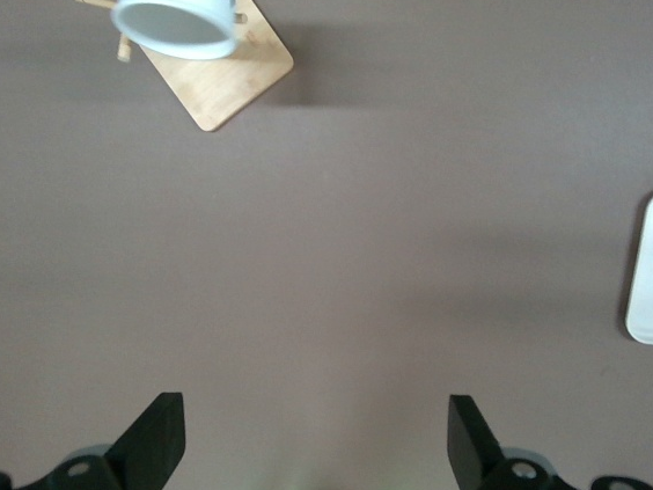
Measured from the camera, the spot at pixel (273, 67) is 61.5 centimeters away.
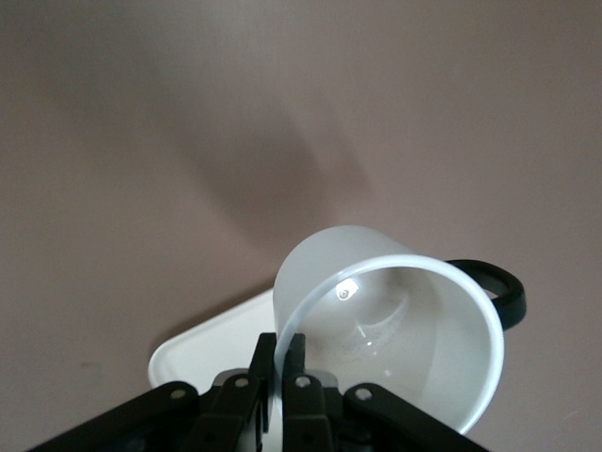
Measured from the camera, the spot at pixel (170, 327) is 35.0 centimeters away.
